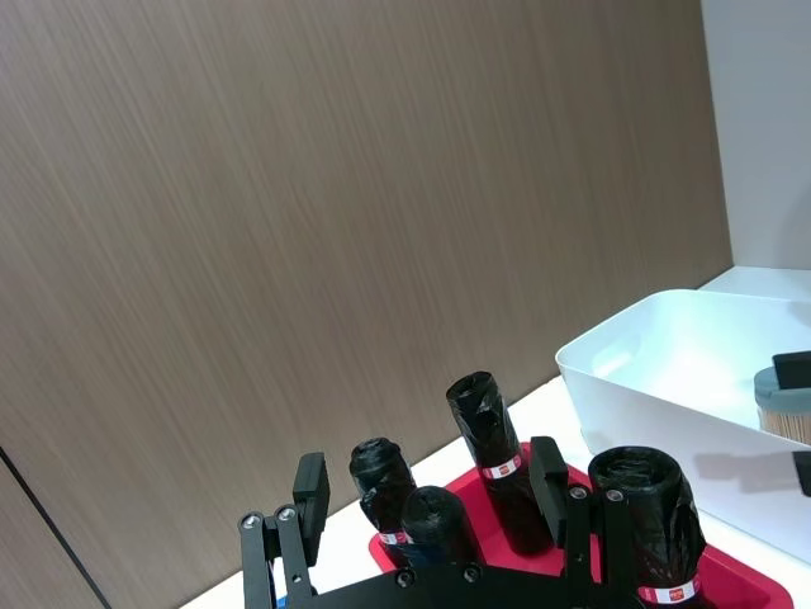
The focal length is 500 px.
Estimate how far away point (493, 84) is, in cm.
60.0
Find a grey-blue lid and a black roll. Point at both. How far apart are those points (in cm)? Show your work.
Grey-blue lid: pixel (773, 399), depth ≈ 41.1 cm
Black roll: pixel (474, 396), depth ≈ 39.8 cm
Offset in the image plane ≈ 25.1 cm
Depth offset = 41.1 - 39.8 = 1.3 cm
Total distance = √(offset in the image plane² + depth offset²) = √(25.1² + 1.3²) = 25.1 cm
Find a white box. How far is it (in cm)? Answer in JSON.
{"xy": [660, 377], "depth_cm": 58.4}
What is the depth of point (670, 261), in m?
0.778
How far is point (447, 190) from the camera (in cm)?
59.2
